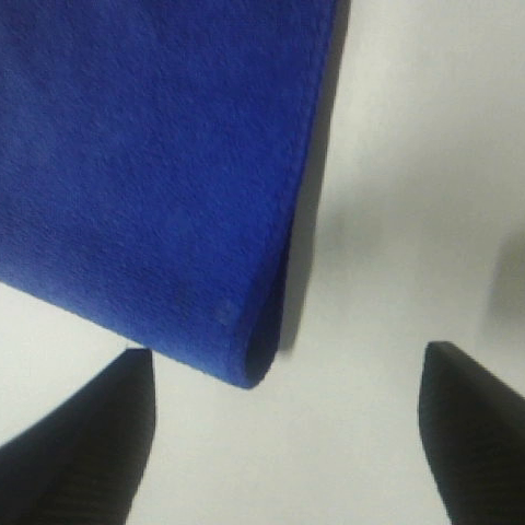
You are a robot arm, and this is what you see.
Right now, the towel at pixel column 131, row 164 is 3.7 in from the gripper tips.
